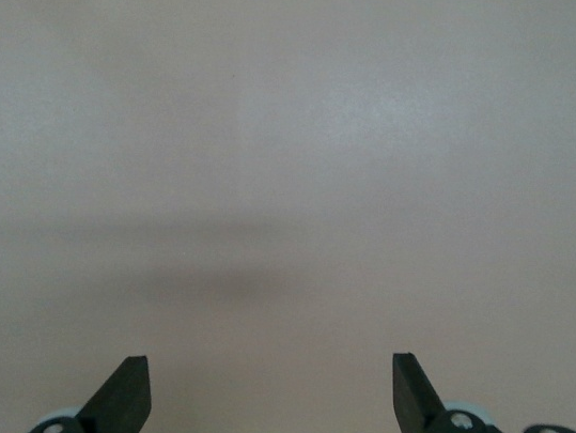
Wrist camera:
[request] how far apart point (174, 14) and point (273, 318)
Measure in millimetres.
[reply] The distance is about 473 millimetres.
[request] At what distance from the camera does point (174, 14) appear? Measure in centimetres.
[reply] About 59.1 centimetres.
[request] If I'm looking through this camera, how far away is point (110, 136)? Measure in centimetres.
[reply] Roughly 62.0 centimetres from the viewpoint.
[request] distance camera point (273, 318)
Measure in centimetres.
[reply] 64.6 centimetres, roughly.
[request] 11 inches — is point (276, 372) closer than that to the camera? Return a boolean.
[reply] false
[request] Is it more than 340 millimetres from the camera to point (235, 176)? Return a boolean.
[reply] true
